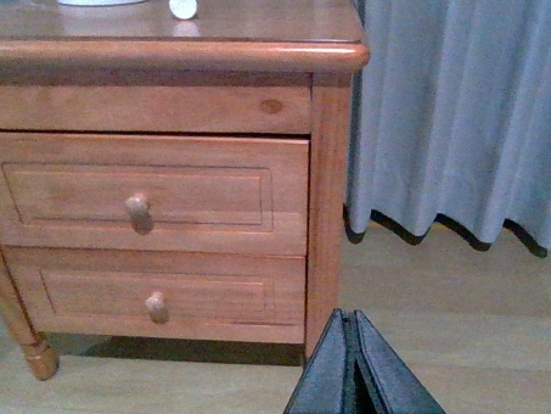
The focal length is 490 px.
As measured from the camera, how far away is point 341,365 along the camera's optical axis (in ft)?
0.262

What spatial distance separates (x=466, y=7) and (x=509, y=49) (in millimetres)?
117

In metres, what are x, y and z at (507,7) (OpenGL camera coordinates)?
(0.392, 0.336, -0.797)

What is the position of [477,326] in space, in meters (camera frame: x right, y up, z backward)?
(0.352, -0.209, -0.817)

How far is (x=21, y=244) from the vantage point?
0.607 meters

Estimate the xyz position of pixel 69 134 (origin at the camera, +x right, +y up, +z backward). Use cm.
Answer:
(-21.6, 7.6, -52.5)

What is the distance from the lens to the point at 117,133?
523 millimetres

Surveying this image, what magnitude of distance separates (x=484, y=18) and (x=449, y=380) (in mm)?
603

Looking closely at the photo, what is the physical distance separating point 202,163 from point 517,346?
610 mm

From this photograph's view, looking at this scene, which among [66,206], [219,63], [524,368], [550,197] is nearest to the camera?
[219,63]

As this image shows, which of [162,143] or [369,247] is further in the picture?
[369,247]

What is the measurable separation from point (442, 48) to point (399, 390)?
0.835 metres

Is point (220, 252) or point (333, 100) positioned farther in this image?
point (220, 252)

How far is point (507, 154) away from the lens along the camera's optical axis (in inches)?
35.08

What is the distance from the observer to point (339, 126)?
0.485m

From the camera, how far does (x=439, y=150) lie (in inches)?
36.12

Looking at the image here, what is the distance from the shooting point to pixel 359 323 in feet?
0.303

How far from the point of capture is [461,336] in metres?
0.800

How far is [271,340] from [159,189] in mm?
266

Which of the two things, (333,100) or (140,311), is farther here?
(140,311)

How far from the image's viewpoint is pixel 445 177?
982mm

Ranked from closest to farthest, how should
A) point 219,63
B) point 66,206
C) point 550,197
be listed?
1. point 219,63
2. point 66,206
3. point 550,197

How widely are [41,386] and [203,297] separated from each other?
1.040 feet
